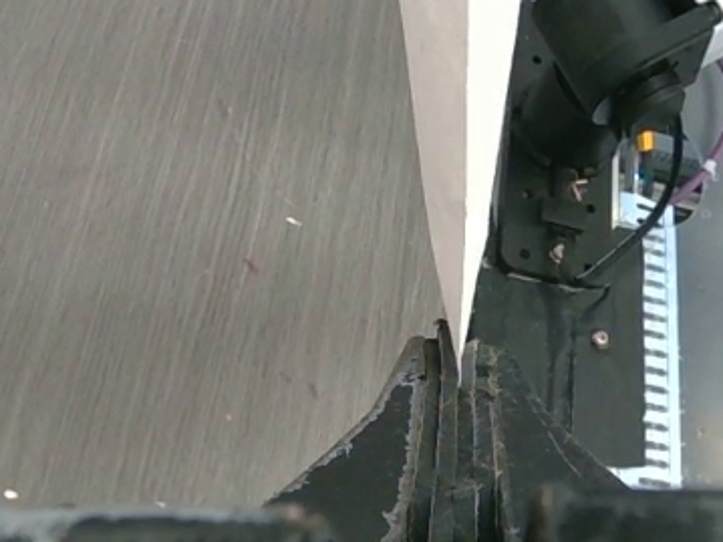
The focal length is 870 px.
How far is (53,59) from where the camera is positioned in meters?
0.489

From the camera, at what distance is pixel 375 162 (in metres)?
0.507

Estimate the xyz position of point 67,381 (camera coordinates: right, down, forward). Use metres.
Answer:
(-0.134, 0.051, 0.426)

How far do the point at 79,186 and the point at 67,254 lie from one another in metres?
0.039

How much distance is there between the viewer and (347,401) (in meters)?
0.449

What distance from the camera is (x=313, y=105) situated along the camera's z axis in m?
0.513

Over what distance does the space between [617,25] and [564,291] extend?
16.0 centimetres

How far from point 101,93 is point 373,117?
150mm

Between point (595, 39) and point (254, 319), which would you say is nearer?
point (595, 39)

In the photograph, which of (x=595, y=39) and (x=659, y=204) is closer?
(x=595, y=39)

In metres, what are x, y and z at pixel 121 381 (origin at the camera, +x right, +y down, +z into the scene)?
(-0.111, 0.052, 0.431)

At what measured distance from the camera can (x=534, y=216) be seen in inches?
19.71

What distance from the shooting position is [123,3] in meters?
0.512

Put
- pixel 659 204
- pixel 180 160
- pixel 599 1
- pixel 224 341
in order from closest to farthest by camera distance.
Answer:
pixel 599 1, pixel 224 341, pixel 180 160, pixel 659 204

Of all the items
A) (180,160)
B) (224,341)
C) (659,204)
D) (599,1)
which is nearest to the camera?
(599,1)

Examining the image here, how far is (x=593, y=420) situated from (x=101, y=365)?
0.832ft

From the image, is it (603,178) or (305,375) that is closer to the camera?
(305,375)

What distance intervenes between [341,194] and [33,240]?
0.158 meters

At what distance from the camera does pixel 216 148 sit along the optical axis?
0.489 m

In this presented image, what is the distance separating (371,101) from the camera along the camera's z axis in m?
0.523

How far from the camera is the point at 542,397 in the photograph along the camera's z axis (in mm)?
469

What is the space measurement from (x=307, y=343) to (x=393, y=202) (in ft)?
0.324

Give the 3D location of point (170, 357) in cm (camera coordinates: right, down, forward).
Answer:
(-9.1, 4.2, 43.9)
